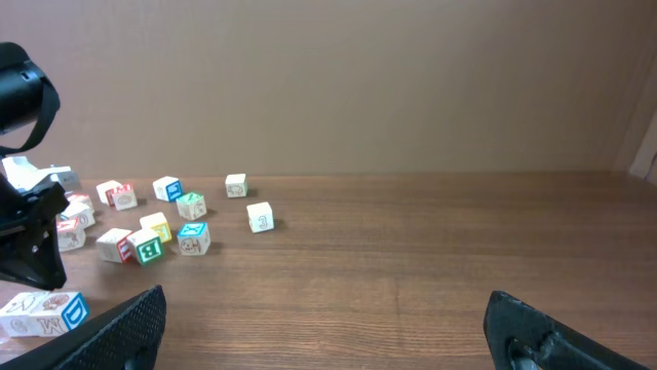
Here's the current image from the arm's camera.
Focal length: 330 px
1. does the baseball cube at (195,232) fall within 20cm of gripper tips
(yes/no)
No
